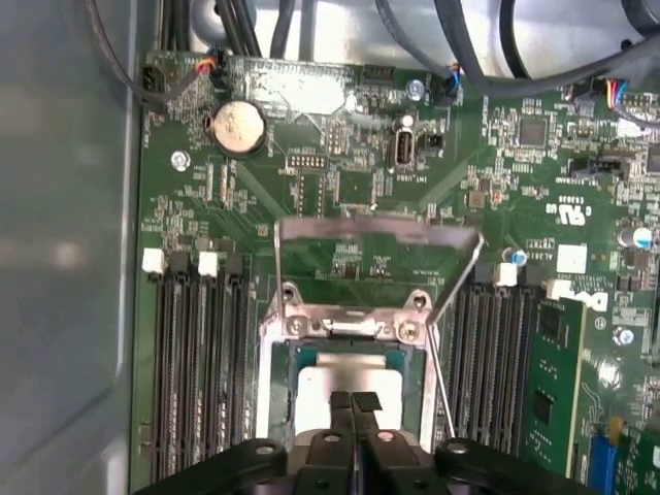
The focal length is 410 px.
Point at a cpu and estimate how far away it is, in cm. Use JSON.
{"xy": [345, 374], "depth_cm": 16.3}
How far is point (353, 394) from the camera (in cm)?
15.1
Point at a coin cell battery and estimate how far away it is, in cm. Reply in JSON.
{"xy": [238, 126], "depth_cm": 16.3}
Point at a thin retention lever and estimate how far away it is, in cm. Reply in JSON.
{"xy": [438, 376], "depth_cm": 17.6}
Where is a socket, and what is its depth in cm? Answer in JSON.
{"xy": [270, 352], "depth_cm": 17.2}
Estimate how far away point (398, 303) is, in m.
0.17
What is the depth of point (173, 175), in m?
0.17
